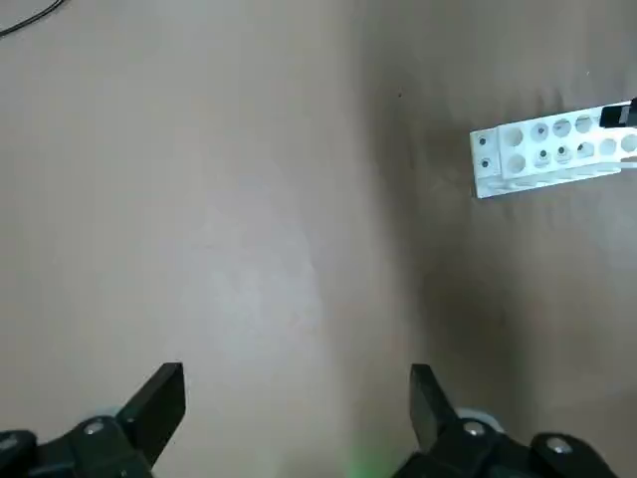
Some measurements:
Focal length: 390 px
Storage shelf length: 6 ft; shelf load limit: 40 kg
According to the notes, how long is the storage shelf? The storage shelf is 6 ft long.
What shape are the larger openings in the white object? Round
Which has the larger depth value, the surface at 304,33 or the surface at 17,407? The surface at 17,407
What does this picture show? A white piece with rows of holes sits at the right of a plain brownish-grey surface, with two black gripper fingers at the bottom and a bit of dark cable in the top left corner.
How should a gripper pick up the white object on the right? Grip its opposite long sides gently
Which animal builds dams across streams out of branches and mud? The beaver builds dams out of branches and mud.
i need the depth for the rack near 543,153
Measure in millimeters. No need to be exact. 488 millimeters
